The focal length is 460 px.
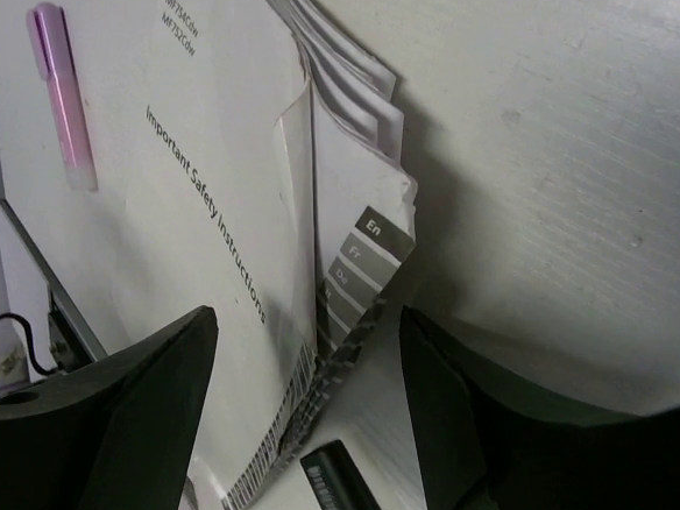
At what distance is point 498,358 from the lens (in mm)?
131

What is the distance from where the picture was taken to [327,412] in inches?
7.48

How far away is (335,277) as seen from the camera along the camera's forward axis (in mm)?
109

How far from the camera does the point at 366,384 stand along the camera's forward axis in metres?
0.171

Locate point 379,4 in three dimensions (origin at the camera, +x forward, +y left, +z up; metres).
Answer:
(0.133, -0.011, 0.072)

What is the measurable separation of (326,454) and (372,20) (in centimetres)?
15.9

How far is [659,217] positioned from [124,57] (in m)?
0.257

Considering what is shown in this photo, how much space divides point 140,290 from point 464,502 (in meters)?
0.271

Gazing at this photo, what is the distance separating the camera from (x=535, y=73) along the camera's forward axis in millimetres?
109

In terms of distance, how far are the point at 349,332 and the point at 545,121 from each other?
69 mm

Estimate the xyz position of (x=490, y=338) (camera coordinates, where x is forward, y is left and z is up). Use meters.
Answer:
(0.131, -0.043, -0.024)

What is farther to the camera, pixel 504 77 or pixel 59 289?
pixel 59 289

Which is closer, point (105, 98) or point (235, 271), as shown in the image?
point (235, 271)

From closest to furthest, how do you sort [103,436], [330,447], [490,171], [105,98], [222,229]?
[103,436], [490,171], [330,447], [222,229], [105,98]

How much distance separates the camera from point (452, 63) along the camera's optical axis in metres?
0.122

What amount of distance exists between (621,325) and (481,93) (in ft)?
0.216

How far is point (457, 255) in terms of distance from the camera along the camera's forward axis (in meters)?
0.133

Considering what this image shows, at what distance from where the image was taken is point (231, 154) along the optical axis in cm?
19.8

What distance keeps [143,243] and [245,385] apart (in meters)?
0.115

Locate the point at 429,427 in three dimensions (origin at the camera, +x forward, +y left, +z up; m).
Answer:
(0.112, -0.022, -0.043)

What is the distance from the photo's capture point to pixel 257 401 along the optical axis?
0.748ft

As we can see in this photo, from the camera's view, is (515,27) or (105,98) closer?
(515,27)

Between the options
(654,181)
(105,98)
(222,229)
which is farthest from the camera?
(105,98)
